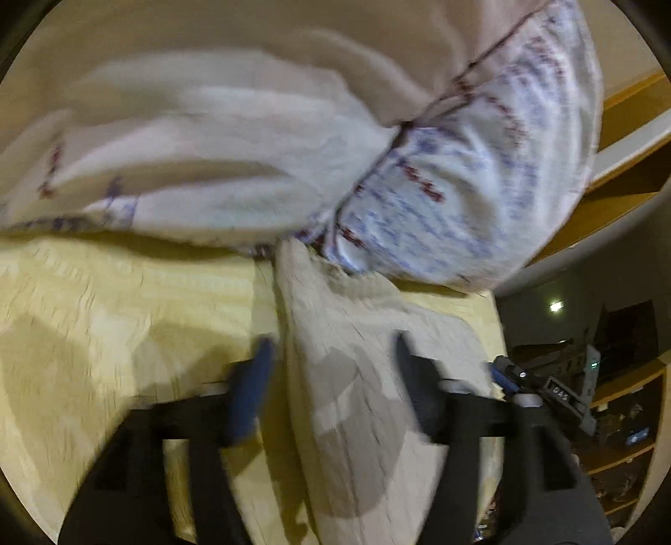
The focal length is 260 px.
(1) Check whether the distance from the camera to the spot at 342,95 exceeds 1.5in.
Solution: yes
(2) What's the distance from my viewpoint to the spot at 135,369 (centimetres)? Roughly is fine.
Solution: 9cm
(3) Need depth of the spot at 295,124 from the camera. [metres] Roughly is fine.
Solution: 0.09m
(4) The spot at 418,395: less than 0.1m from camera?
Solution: yes
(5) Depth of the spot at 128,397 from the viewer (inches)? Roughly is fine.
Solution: 3in
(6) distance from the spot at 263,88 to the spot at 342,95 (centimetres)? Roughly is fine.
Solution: 4cm
